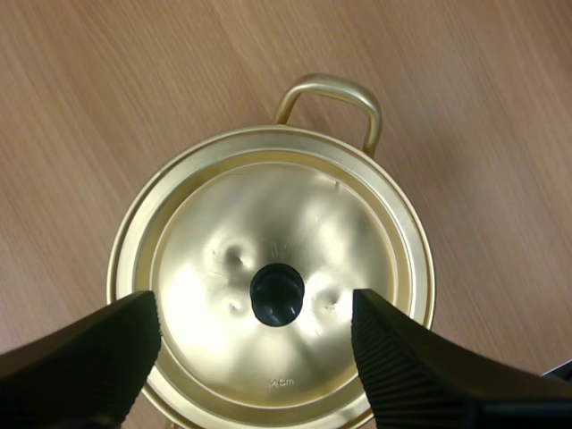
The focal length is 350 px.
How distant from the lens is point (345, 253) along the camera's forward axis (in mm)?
183

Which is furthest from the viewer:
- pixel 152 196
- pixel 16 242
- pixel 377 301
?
pixel 16 242

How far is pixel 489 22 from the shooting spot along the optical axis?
0.842ft

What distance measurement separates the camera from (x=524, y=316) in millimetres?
257

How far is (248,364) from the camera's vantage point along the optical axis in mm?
181

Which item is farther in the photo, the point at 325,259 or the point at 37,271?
the point at 37,271

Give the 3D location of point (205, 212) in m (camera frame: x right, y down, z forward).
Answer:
(-0.046, -0.001, 0.182)

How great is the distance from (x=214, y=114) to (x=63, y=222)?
13.6cm

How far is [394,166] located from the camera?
0.837 ft

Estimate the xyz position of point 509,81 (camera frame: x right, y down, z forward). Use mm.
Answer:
(162, -99, 257)

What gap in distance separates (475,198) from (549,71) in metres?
0.111

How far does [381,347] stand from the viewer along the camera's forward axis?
0.092 m

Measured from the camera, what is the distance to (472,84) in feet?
0.840

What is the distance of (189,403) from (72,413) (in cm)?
11.5

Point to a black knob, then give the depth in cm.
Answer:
(276, 295), 16.7 cm

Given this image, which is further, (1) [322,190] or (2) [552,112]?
(2) [552,112]

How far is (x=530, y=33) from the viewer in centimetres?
25.7
